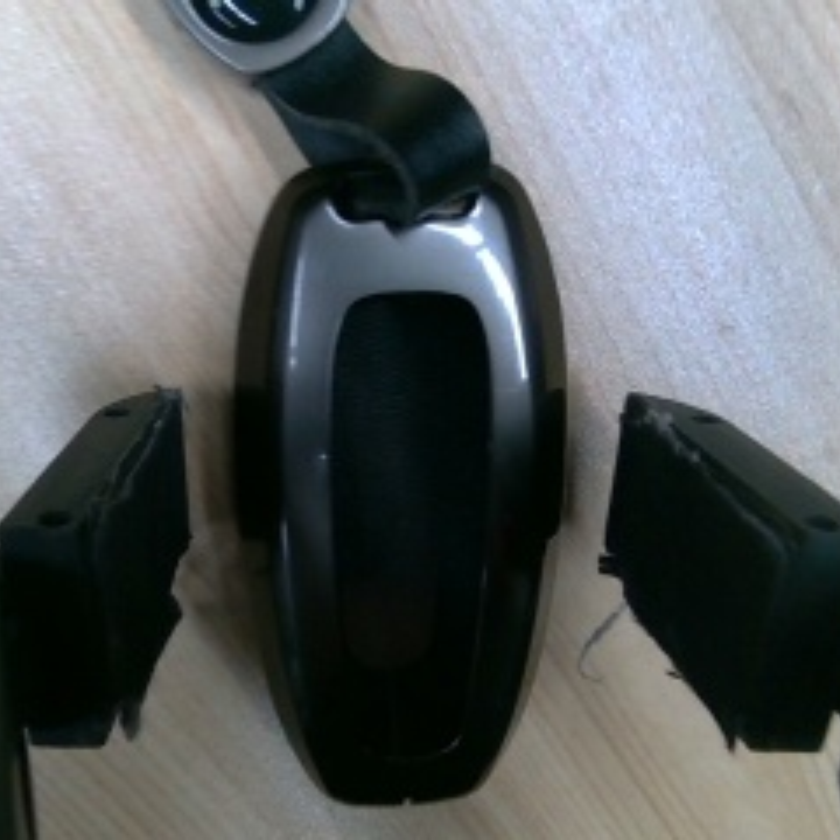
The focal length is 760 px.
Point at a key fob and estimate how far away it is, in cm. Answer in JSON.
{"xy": [397, 355], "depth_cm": 7.9}
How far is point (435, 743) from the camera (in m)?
0.09
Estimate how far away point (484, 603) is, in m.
0.08
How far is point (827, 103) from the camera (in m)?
0.10
